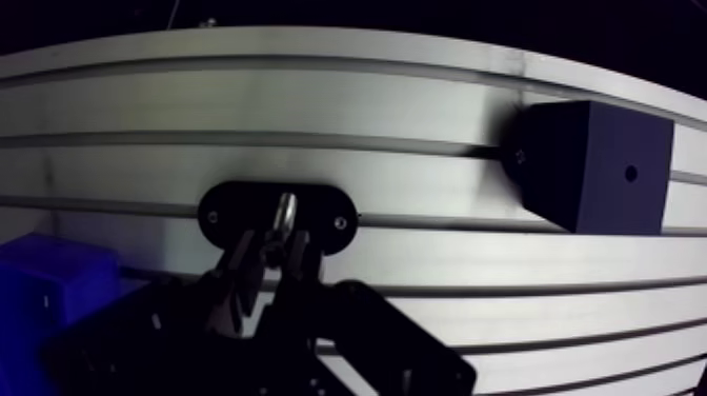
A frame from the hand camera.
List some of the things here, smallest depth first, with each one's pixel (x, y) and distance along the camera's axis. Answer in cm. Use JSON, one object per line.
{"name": "black box", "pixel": [580, 166], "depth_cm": 19.5}
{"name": "black oval plate", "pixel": [229, 209], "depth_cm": 25.0}
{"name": "blue plastic box", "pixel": [47, 284], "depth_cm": 26.0}

